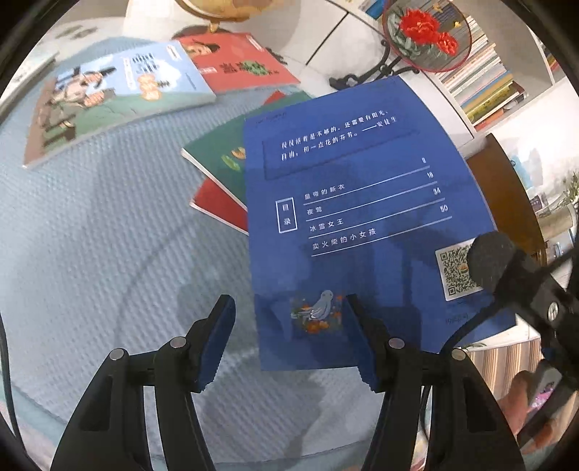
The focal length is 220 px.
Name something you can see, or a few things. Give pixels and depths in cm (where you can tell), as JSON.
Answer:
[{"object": "green book", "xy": [214, 159], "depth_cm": 16.7}, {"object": "blue paperback", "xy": [362, 202], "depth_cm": 13.1}, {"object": "counter", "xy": [108, 272], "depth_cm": 10.9}, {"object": "embroidered fan", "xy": [427, 32]}, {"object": "illustrated pale-blue book", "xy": [119, 97]}, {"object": "red-covered book", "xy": [238, 61], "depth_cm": 24.7}]

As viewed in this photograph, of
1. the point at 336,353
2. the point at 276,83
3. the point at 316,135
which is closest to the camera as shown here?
the point at 336,353

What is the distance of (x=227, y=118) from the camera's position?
19.5 cm

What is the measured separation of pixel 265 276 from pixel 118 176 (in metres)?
0.136

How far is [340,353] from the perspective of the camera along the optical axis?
11.0 cm

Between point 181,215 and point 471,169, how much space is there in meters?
0.729

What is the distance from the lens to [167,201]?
5.70 inches

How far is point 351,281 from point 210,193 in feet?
0.392

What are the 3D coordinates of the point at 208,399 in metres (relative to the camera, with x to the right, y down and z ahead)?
(-0.052, 0.103, 0.112)

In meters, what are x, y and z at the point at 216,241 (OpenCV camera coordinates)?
(-0.050, 0.000, 0.154)

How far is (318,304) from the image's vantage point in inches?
5.03

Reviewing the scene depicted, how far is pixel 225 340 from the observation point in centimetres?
9.6

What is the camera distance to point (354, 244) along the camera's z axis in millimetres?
127

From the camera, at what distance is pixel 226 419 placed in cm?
11.1

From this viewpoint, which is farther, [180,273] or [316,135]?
[316,135]

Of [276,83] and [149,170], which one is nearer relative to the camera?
[149,170]

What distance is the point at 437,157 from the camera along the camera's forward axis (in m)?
0.112

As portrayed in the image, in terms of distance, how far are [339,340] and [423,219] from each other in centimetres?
8.4
